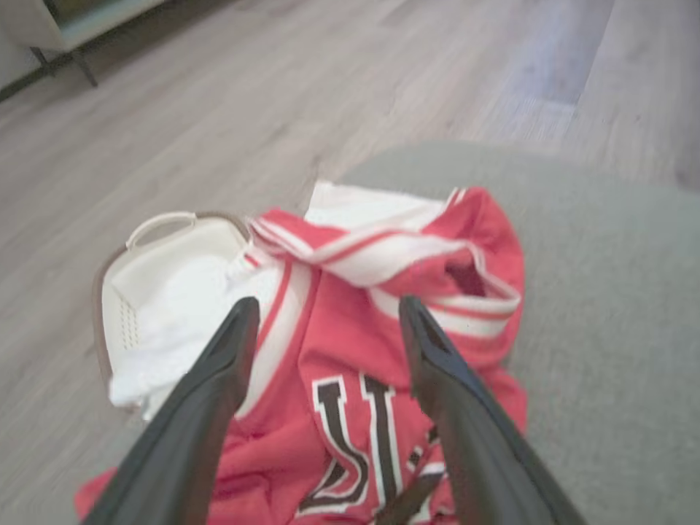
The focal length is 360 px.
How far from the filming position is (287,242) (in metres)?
0.164

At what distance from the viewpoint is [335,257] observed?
0.145m

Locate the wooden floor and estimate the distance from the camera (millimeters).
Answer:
(79, 132), 1097 millimeters

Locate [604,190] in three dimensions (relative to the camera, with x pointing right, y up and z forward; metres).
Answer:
(0.165, 0.047, 0.240)

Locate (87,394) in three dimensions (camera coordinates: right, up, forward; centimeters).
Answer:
(-45.1, -22.7, 56.3)

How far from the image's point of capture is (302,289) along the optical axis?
15.7 cm

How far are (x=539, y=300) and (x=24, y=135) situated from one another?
5.244 feet

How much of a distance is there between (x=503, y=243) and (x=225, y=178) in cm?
82.5

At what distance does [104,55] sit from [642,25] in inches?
79.51

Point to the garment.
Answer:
(480, 241)

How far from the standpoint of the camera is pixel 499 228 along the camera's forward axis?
0.183 meters

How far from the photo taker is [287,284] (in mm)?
159

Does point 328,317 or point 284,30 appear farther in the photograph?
point 284,30

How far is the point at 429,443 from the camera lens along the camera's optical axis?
0.398 feet

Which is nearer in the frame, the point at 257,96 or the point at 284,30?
the point at 257,96

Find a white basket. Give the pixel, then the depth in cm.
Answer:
(167,269), 56.6 cm

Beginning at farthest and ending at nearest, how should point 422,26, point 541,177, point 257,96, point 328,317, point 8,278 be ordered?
point 422,26
point 257,96
point 8,278
point 541,177
point 328,317

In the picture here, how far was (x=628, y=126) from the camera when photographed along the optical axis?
2.868 feet

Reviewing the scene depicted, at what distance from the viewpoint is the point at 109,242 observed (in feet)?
2.581

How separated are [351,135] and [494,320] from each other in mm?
878
